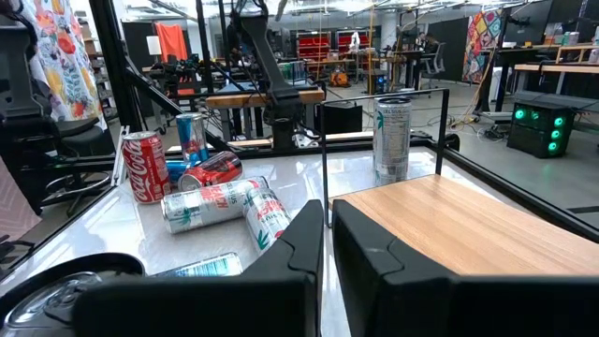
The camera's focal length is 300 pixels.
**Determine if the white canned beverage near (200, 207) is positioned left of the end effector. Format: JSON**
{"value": true}

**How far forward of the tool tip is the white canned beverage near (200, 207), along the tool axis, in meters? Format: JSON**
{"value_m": 0.278}

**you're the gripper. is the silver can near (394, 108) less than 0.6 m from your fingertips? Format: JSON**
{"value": true}

